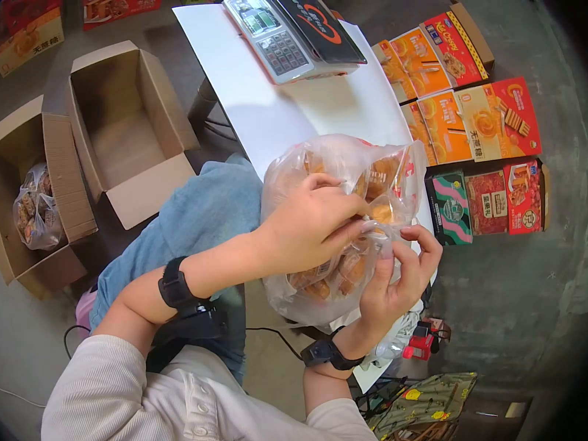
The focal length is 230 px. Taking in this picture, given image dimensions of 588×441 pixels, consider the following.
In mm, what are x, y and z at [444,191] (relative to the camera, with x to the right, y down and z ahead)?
(939, -173, 1172)

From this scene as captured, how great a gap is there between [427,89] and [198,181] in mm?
1354

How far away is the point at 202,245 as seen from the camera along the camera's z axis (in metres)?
0.276

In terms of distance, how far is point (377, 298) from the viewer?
202 mm

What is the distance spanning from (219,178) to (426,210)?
3.819 feet

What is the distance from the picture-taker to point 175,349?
270 millimetres

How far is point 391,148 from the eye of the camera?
1.017 feet

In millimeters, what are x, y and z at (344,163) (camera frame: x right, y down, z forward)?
(66, -73, 281)

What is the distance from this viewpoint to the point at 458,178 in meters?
1.075

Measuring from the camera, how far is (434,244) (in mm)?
188

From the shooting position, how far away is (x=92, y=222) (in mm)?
432

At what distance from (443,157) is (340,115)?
873mm

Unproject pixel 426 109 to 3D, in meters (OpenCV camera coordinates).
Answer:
(0.762, -0.610, 1.001)

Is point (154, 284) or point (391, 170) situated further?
point (391, 170)

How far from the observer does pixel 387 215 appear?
307 millimetres

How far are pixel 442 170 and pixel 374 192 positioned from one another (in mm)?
1125

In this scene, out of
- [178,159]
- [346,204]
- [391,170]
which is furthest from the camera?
[178,159]

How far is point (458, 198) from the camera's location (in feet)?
3.727

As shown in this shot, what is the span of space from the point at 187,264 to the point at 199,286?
27mm

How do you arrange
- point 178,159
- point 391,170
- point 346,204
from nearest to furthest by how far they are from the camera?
1. point 346,204
2. point 391,170
3. point 178,159

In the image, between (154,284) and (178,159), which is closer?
(154,284)

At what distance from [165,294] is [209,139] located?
2.359ft
